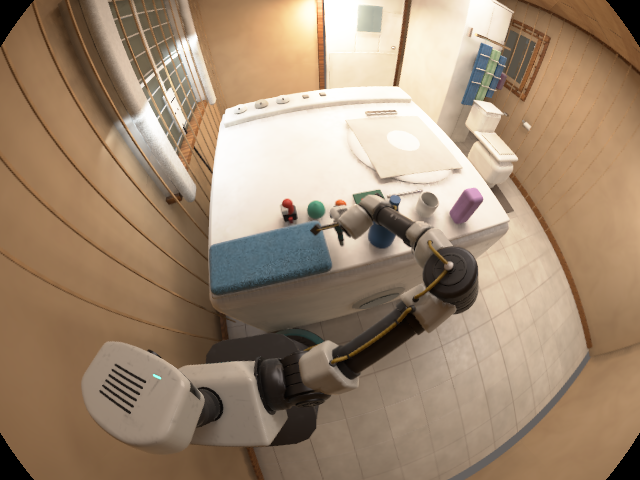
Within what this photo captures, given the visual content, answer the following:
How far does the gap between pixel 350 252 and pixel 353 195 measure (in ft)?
0.915

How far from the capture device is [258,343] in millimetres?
622

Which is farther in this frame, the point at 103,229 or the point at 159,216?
the point at 159,216

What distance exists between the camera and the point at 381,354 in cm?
33.0

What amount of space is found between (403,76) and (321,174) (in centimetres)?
295.6

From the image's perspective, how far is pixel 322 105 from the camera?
1.415 metres

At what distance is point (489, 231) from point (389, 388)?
1296 mm

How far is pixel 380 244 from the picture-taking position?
0.858 meters

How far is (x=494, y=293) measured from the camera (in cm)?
167.5

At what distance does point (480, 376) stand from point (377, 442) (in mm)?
1019

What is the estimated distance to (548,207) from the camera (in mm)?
1855

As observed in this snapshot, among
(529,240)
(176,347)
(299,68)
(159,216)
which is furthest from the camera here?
(299,68)

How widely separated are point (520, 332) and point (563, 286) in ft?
3.812

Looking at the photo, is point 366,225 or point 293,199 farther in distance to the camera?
point 293,199

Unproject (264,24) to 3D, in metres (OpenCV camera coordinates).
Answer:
(-0.695, -2.698, 1.834)

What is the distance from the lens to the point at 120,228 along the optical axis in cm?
73.7

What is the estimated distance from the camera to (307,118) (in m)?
1.363

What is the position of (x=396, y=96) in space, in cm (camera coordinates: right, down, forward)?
(60.3, -113.1, 145.4)

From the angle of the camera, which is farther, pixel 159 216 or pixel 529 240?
pixel 529 240

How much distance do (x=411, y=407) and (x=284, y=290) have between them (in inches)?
56.72

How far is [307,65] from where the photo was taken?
251.3 cm

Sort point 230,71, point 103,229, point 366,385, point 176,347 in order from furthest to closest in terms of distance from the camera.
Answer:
point 230,71, point 366,385, point 176,347, point 103,229

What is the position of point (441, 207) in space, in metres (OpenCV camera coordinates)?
(0.592, -0.158, 0.980)
